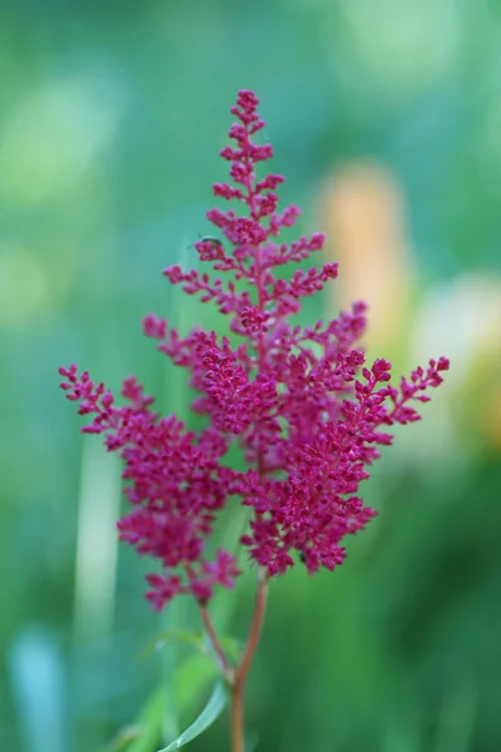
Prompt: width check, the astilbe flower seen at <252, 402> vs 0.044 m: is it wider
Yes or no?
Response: Yes

